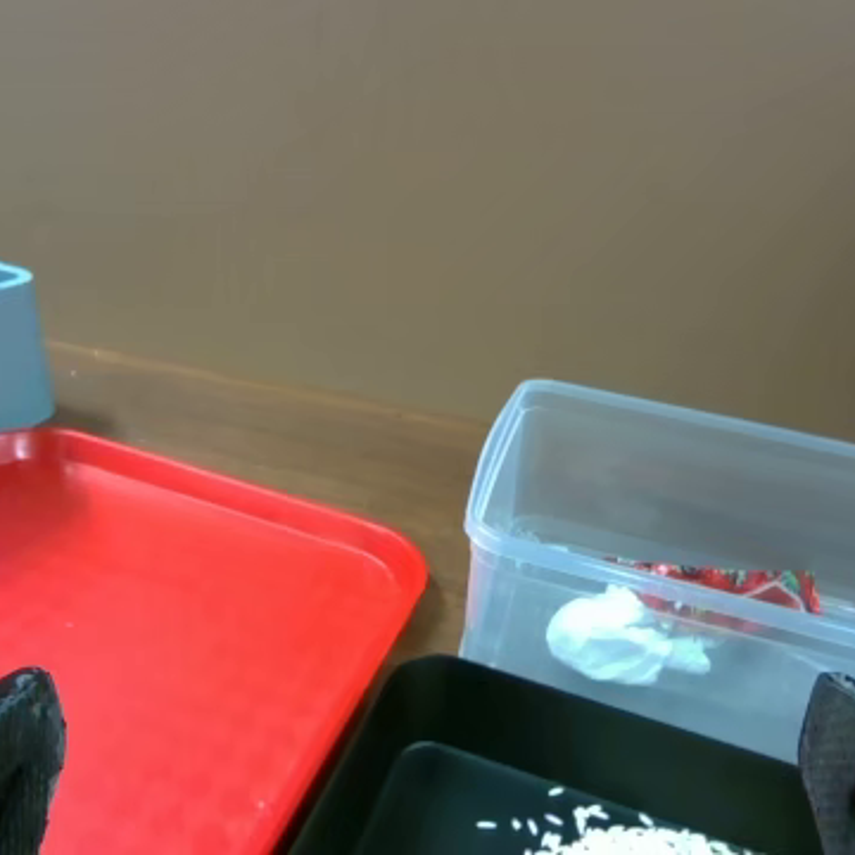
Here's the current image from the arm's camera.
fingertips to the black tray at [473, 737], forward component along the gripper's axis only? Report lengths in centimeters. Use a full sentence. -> Along where the gripper points, the separation between its tips and the black tray at [473, 737] is 17 cm.
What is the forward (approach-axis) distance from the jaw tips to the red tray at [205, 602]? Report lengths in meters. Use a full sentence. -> Only counting the approach direction, the red tray at [205, 602] is forward of the fingertip plane by 0.24 m.
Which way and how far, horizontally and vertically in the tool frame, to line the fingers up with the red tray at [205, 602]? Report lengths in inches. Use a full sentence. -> Aligning the claw with the red tray at [205, 602] in the end effector's frame takes 5 in to the left and 7 in down.
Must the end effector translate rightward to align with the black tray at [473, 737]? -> Yep.
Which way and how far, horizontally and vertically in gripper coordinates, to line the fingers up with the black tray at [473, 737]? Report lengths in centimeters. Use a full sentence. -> The sideways and vertical offset from the gripper's axis to the black tray at [473, 737] is 2 cm to the right and 18 cm down.
